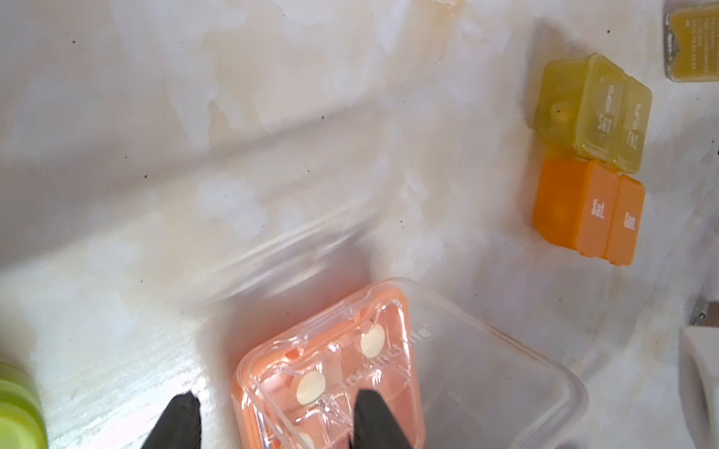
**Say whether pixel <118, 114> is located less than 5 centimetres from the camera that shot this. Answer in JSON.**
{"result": false}

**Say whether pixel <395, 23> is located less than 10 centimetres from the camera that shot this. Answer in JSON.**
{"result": false}

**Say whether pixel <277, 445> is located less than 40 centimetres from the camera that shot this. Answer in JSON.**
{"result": true}

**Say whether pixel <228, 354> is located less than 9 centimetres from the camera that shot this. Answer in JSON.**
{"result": false}

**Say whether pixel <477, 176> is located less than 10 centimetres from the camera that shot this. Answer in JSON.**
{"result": false}

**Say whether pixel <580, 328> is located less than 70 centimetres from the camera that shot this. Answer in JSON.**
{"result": true}

